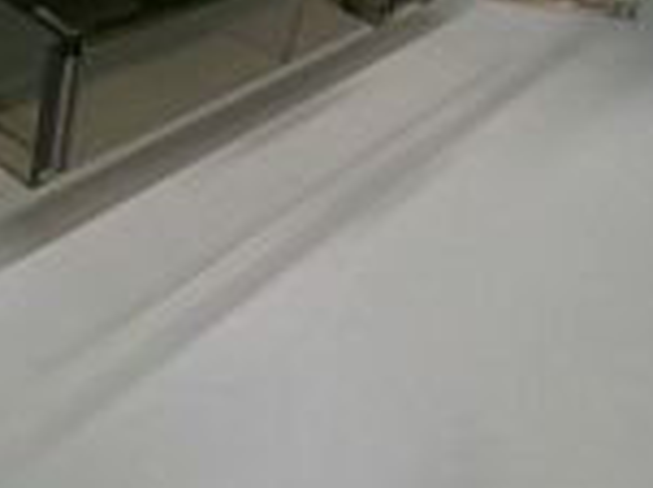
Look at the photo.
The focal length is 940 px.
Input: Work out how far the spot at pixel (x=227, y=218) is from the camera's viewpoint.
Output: Approximately 23.6 cm.
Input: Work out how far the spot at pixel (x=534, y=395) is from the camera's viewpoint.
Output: Approximately 21.7 cm.
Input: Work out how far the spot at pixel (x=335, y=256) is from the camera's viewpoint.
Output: Approximately 23.6 cm.
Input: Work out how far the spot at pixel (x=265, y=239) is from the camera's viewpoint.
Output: Approximately 23.4 cm.
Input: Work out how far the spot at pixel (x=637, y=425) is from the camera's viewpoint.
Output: Approximately 21.9 cm.
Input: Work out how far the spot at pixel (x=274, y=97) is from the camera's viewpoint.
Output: Approximately 28.6 cm.
